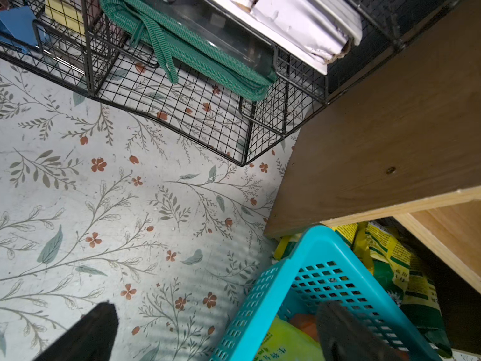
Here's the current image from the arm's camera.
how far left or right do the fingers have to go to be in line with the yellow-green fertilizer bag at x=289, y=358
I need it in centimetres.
right: 6.8
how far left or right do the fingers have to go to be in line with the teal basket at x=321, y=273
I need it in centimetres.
right: 12.3
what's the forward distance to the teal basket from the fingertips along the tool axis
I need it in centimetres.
11.6
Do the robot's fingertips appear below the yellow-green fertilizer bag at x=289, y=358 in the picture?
no
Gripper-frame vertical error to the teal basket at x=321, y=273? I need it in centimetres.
down: 10.2
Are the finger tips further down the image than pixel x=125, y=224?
yes
